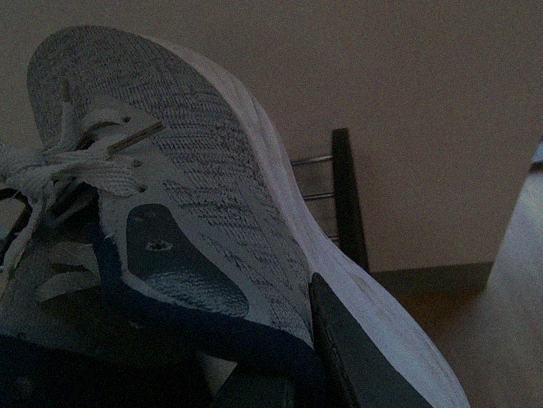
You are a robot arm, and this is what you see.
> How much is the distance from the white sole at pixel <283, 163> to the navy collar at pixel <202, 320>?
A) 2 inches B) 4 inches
B) 4 inches
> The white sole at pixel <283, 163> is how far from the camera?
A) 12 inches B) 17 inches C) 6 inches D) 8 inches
C) 6 inches
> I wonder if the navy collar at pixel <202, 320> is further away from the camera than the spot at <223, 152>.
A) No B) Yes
A) No
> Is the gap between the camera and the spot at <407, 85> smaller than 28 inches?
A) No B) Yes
B) Yes
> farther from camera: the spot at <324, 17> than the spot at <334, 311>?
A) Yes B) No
A) Yes
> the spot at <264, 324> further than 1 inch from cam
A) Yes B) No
A) Yes
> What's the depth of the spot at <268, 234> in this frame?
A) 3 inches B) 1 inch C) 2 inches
A) 3 inches
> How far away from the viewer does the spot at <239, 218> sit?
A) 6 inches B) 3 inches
B) 3 inches
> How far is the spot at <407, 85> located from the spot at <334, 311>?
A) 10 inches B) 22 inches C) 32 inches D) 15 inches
D) 15 inches
